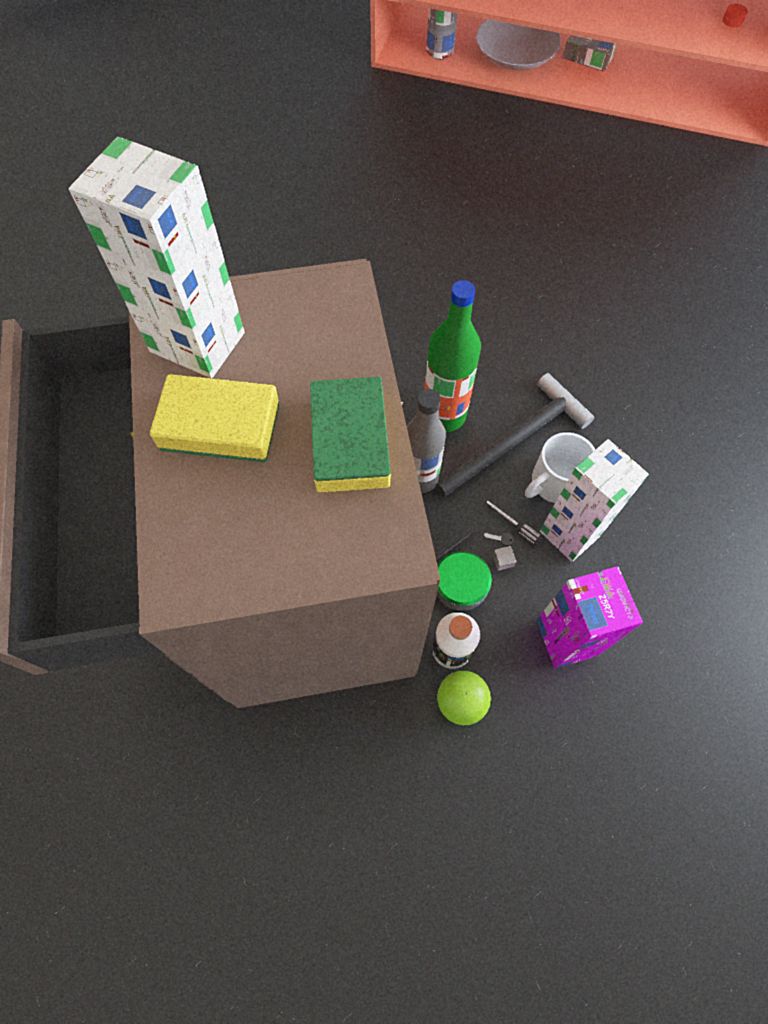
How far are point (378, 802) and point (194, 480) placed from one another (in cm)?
53.7

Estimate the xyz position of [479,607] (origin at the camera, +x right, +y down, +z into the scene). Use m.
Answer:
(0.144, 0.144, 1.031)

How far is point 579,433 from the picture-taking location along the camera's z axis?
1155mm

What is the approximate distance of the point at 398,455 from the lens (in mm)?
645

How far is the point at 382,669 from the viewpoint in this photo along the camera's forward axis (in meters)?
0.900

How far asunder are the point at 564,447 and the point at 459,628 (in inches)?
15.07

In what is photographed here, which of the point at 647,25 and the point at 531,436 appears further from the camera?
the point at 647,25

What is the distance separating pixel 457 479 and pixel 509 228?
0.580 m

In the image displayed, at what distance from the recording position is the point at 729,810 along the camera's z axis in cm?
91.8

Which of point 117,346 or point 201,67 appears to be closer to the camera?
point 117,346

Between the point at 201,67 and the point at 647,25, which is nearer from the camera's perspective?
the point at 647,25

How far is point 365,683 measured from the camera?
0.971 meters

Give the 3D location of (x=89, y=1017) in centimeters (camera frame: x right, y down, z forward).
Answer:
(-35.5, 60.9, 82.3)

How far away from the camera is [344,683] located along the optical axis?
942mm

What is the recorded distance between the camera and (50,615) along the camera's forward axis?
2.209 ft

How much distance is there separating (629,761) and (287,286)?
0.764 m

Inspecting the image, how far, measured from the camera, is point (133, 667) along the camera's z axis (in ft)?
3.258
